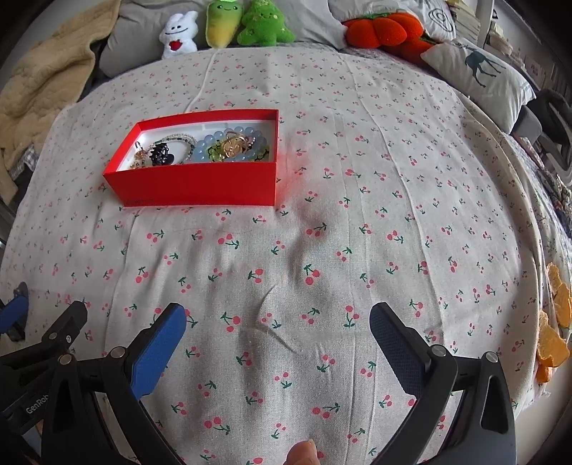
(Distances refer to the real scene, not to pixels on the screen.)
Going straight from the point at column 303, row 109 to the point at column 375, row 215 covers 19.4 cm.
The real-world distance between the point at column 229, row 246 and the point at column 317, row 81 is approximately 36.2 cm.
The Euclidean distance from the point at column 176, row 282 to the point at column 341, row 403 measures 16.3 cm.
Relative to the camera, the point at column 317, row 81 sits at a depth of 33.4 cm.
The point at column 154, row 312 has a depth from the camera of 15.7 cm.
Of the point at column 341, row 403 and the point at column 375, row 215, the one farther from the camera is the point at column 375, row 215.
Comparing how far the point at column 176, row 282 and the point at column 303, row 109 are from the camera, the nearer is the point at column 176, row 282.
